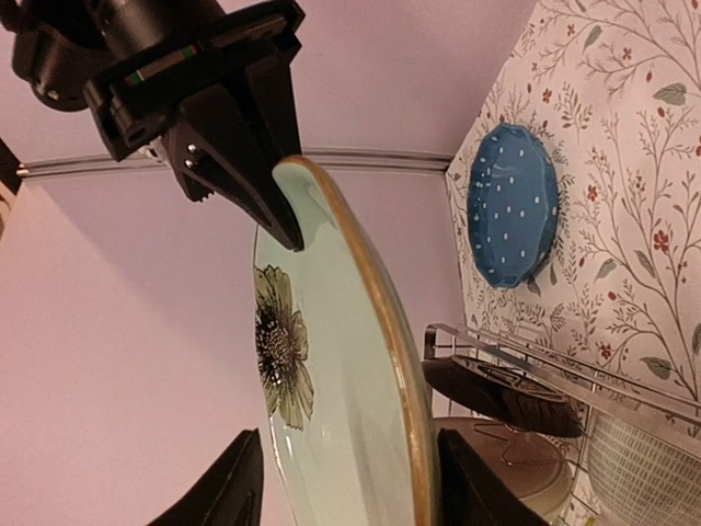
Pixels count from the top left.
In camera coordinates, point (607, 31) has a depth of 0.23 m.
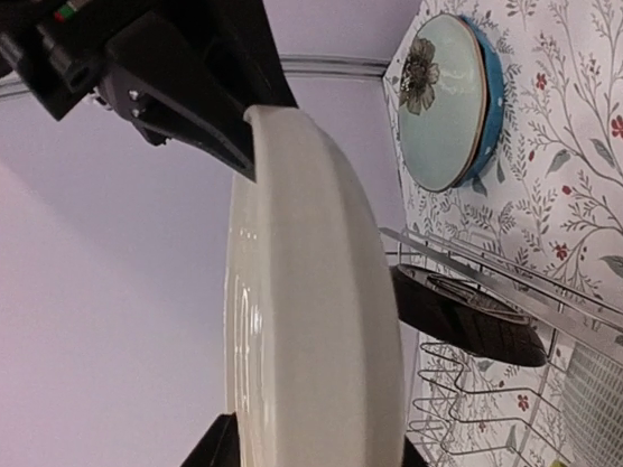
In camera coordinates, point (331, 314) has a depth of 0.06 m.
